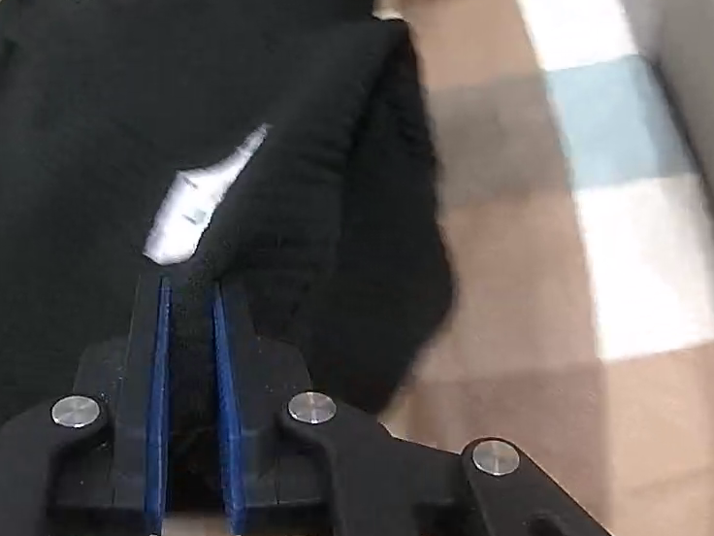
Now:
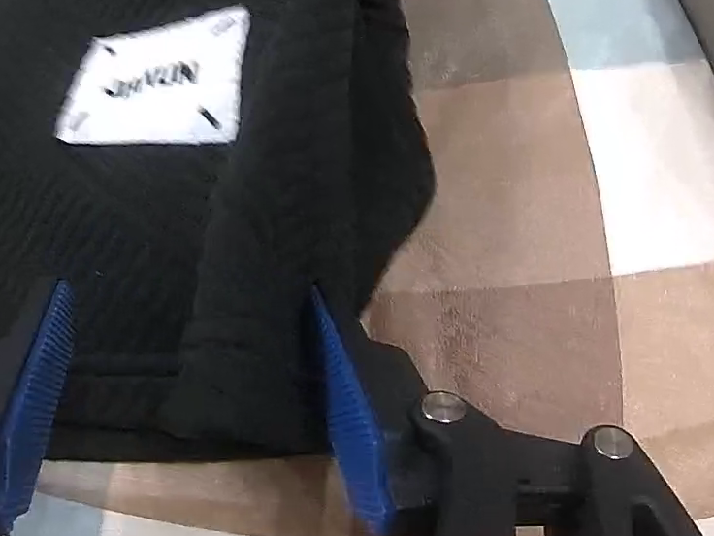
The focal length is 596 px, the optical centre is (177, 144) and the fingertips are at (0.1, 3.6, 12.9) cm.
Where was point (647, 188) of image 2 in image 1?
[636, 286]
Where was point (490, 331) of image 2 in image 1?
[503, 410]
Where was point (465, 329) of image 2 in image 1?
[482, 410]
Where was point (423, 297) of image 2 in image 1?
[450, 385]
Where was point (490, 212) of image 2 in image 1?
[504, 312]
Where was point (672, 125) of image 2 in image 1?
[660, 232]
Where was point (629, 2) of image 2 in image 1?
[630, 123]
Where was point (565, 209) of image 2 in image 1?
[566, 306]
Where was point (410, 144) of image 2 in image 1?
[436, 257]
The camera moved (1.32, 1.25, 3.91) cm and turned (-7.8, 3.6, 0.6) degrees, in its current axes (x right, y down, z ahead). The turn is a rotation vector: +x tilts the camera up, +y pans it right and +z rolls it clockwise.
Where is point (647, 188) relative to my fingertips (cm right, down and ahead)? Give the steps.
Match in image 1: (636, 286)
Lens distortion: too large to triangulate
Depth by eye ≈ 12.9 cm
Right of the camera ≈ 13.3 cm
Down from the camera ≈ 1.2 cm
From the fingertips = (right, down, depth) - fingertips = (13.3, 1.2, 12.9) - (0.1, 3.6, 12.9) = (13.2, -2.4, 0.0) cm
Between the fingers? no
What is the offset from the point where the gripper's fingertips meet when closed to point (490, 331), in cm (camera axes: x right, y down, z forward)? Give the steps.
Match in image 1: (503, 410)
Lens distortion: too large to triangulate
Depth by eye ≈ 13.2 cm
Right of the camera ≈ 8.0 cm
Down from the camera ≈ 4.8 cm
From the fingertips = (right, down, depth) - fingertips = (8.0, 4.8, 13.2) - (0.1, 3.6, 12.9) = (7.9, 1.2, 0.3) cm
Between the fingers? no
